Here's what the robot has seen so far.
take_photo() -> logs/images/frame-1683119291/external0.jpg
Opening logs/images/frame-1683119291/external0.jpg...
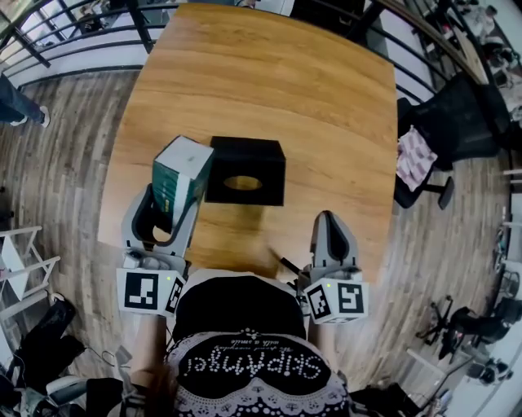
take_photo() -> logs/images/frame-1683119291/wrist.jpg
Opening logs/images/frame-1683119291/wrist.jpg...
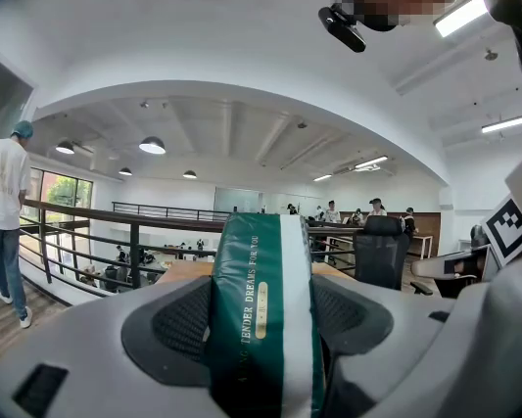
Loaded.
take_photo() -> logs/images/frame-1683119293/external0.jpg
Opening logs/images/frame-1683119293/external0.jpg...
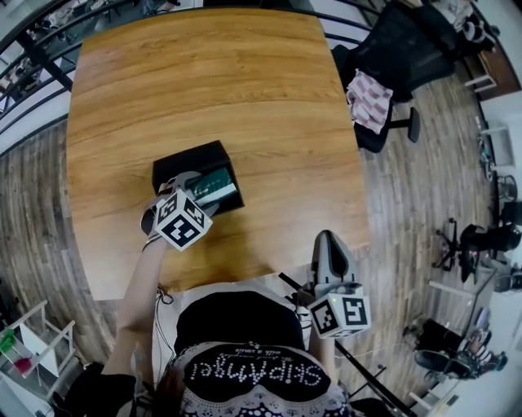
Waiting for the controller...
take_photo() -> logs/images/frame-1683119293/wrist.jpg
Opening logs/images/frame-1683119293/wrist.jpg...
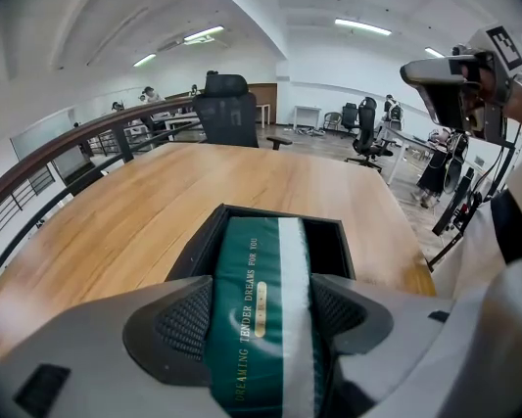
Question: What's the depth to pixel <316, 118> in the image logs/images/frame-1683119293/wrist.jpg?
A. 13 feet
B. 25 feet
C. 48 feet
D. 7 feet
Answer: A. 13 feet

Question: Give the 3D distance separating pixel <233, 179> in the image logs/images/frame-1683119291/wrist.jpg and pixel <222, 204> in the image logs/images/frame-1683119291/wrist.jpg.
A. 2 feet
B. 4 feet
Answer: B. 4 feet

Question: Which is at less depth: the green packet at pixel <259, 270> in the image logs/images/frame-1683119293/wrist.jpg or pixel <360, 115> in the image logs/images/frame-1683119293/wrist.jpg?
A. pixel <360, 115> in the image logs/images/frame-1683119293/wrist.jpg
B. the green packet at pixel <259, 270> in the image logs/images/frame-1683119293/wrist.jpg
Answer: B. the green packet at pixel <259, 270> in the image logs/images/frame-1683119293/wrist.jpg

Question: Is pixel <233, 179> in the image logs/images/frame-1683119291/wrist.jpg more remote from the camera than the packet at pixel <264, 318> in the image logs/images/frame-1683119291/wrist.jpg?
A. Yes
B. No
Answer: A. Yes

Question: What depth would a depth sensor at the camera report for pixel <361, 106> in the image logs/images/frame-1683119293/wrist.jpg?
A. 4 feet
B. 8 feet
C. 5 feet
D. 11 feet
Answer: C. 5 feet

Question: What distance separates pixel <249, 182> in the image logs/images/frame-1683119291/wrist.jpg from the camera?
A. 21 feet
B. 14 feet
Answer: A. 21 feet

